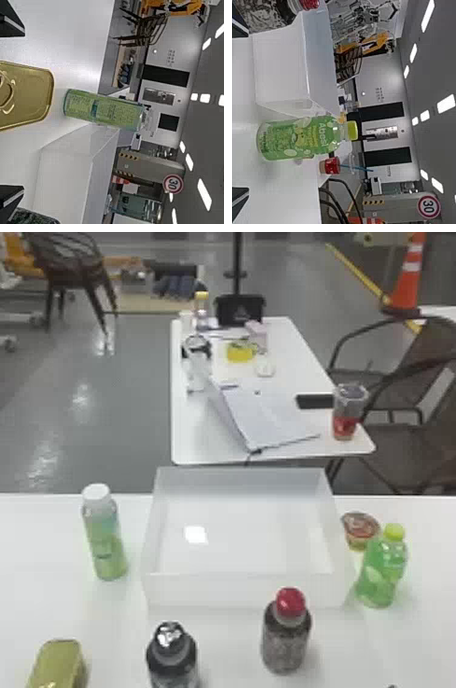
the can near (x=18, y=95) depth (from camera) = 179 mm
proximity winner the surface at (x=22, y=175) vs the surface at (x=59, y=134) = the surface at (x=22, y=175)
distance from camera to the surface at (x=88, y=63) = 485 mm
